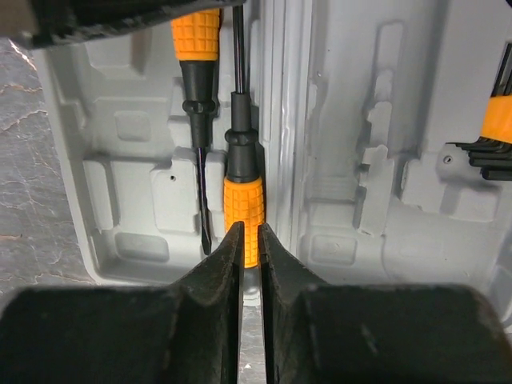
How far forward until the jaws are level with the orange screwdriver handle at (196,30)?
0.06 m.
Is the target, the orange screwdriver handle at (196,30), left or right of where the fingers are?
Left.
